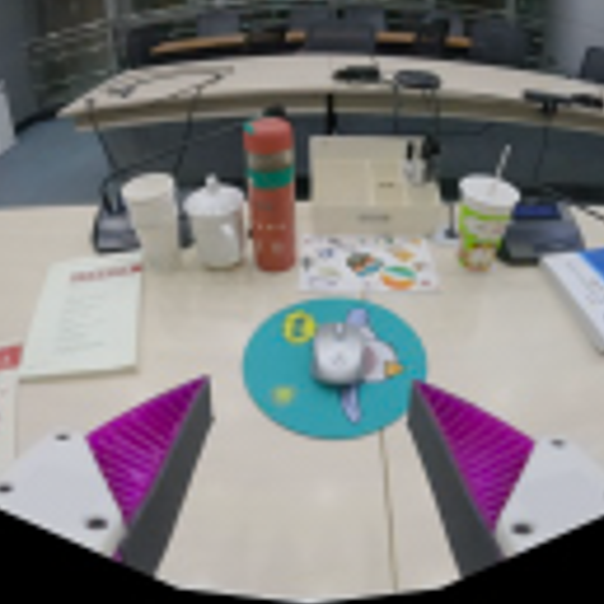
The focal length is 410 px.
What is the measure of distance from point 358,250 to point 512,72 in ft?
7.05

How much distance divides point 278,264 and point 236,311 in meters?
0.10

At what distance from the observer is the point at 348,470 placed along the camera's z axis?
0.39 meters

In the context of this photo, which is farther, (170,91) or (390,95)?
(170,91)

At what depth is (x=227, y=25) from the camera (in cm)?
349.5

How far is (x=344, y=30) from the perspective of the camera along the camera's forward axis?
2173 mm

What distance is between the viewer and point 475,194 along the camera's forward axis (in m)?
0.53

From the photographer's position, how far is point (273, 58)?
2.09m

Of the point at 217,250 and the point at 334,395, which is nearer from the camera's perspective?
the point at 334,395

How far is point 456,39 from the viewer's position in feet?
9.83

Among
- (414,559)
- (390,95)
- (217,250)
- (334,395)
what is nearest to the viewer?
(414,559)

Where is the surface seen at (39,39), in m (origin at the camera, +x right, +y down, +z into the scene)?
(-3.404, -3.115, 3.553)

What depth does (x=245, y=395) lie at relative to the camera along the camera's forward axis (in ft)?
1.51

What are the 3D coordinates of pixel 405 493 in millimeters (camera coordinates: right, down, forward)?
(98, 194, 364)

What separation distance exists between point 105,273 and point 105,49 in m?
4.90

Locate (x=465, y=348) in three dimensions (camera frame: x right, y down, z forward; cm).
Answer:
(20.9, 6.6, 49.9)

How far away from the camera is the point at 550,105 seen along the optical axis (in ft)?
4.68

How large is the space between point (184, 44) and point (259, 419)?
3606 mm

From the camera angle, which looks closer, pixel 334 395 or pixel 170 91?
pixel 334 395

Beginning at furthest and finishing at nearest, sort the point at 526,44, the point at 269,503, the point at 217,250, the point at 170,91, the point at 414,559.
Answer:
the point at 526,44
the point at 170,91
the point at 217,250
the point at 269,503
the point at 414,559

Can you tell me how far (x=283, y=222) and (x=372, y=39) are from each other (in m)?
2.23

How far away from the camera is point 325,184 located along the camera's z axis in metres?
0.69

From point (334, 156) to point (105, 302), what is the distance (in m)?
0.47
